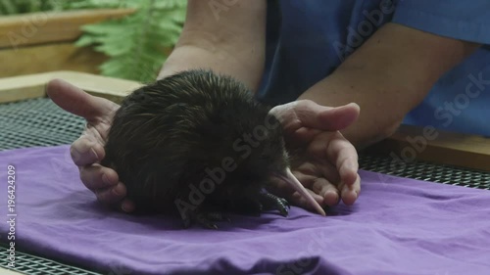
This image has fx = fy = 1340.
Looking through the camera, the kiwi bird located at 200,150 is about 96.8 centimeters away.
Along the camera's viewing axis, the spot at pixel 454,161 is 116.8 centimeters out.
The depth of the spot at pixel 233,35 is 127.1 centimeters.
Measured in 3D, the distance from the kiwi bird located at 200,150 to the spot at pixel 233,35 is 32.1 centimeters.
The photo places the spot at pixel 469,145 at a depth of 117.2 centimeters.
The range from the camera to the spot at pixel 296,37 is 127.0 centimeters.
The distance separating the spot at pixel 469,145 and the spot at pixel 454,161 is roughly 2.1 centimeters.
